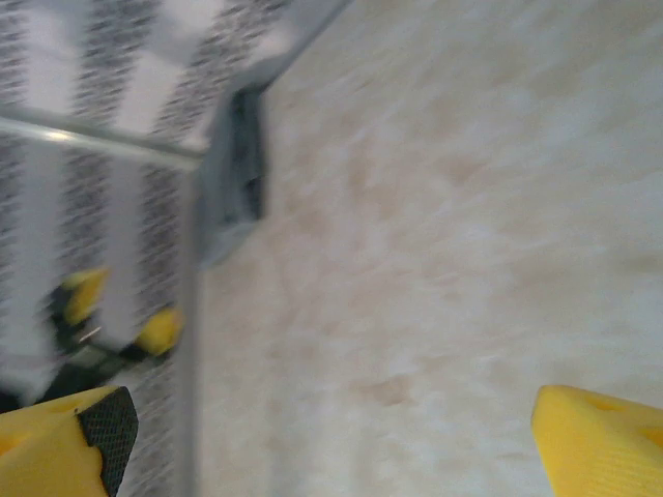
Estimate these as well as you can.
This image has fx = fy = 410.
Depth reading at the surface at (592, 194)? 24.5 cm.
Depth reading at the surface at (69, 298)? 42.2 cm.
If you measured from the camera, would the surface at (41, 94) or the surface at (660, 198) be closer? The surface at (660, 198).
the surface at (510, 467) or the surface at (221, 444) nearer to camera The surface at (510, 467).
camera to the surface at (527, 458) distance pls 26.3 cm.
